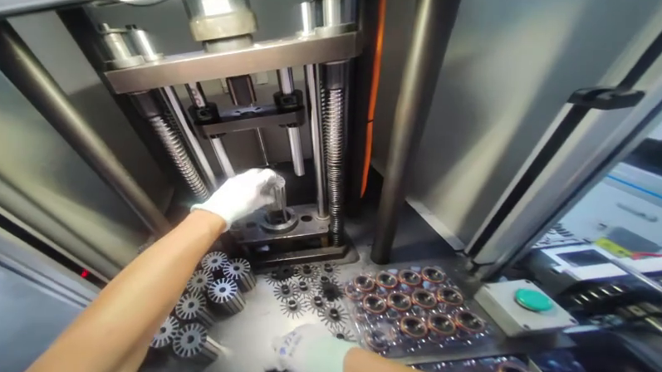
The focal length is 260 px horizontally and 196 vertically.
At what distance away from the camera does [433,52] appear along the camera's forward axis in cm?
26.9

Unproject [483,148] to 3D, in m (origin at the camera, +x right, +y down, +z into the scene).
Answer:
(0.249, -0.089, 0.529)

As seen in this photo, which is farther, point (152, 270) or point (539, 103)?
point (539, 103)

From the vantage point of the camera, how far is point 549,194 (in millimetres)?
396

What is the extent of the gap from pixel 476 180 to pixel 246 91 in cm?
47.3

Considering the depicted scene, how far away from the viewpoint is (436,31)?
0.253m

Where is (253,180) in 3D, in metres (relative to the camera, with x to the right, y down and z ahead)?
(-0.120, -0.011, 0.389)

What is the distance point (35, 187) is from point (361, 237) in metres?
0.659

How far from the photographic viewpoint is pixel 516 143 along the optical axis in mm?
466

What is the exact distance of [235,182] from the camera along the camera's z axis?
386mm

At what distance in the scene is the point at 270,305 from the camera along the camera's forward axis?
20.57 inches

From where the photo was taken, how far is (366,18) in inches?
13.89

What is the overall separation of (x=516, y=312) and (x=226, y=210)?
0.486m

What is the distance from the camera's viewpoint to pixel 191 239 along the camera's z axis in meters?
0.268

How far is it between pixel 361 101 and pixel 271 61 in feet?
0.784

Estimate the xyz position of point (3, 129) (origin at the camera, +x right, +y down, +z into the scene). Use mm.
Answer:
(-464, -104, 255)

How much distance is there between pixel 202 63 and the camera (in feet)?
0.734

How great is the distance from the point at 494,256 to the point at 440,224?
0.201m

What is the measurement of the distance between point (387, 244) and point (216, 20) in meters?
0.557
